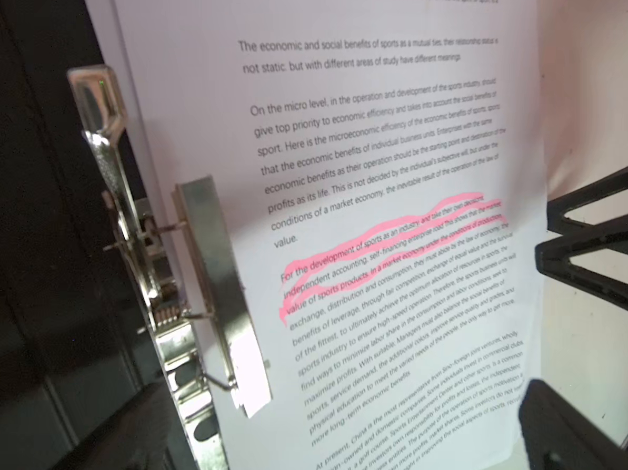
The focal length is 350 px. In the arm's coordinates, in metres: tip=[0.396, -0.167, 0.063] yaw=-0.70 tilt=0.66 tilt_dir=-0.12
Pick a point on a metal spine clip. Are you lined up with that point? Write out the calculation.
Metal spine clip: at (170, 319)
Spot straight below the gripper: (265, 335)
Gap right in the picture ≈ -0.032 m
Gap up in the picture ≈ 0.015 m
Picture right, in the arm's axes = (cos(yaw), sin(yaw)) = (cos(-0.70), sin(-0.70)) = (0.765, -0.644)
Picture up, in the arm's axes = (-sin(yaw), cos(yaw)) = (0.644, 0.765)
Move = gap right · picture right + gap up · picture up = -0.032 · (0.765, -0.644) + 0.015 · (0.644, 0.765) = (-0.015, 0.032) m
New position = tip + move = (0.396, -0.167) + (-0.015, 0.032) = (0.381, -0.135) m
Length of the move = √((-0.015)² + 0.032²) = 0.035 m
Lined up (within 0.02 m)? 0.035 ≥ 0.02, so no
